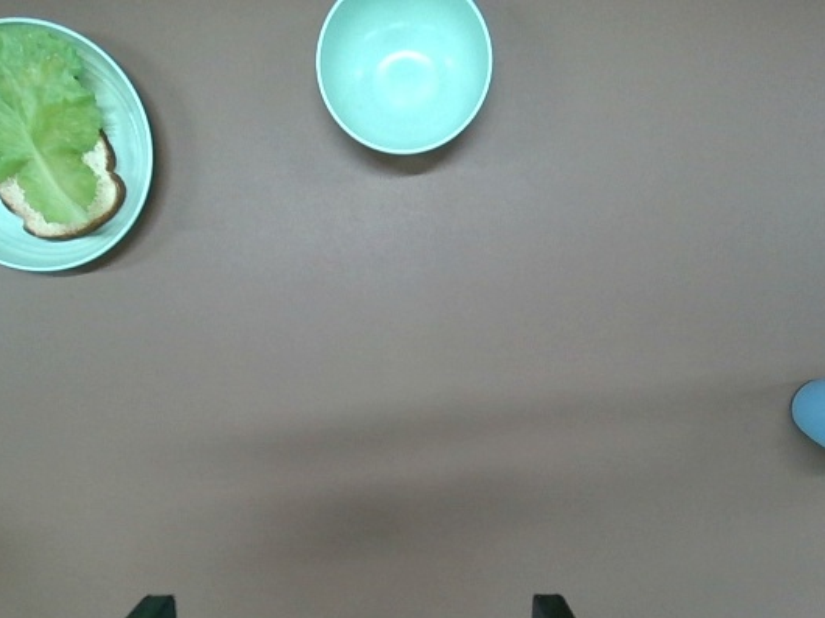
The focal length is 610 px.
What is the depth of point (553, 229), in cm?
53.2
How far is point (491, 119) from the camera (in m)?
0.517
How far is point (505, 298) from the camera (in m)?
0.541
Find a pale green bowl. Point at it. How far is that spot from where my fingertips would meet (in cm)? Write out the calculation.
Where the fingertips would meet: pixel (356, 608), depth ~ 16.4 cm
Pale green bowl: pixel (405, 66), depth ~ 50.1 cm
Ahead = object depth - fingertip depth = 50.1 - 16.4 = 33.7 cm
Right of the fingertips ~ 2.0 cm
Down from the fingertips ~ -32.4 cm
Distance = sqrt(ahead**2 + right**2 + down**2) = sqrt(33.7**2 + 2.0**2 + (-32.4)**2) = 46.8 cm
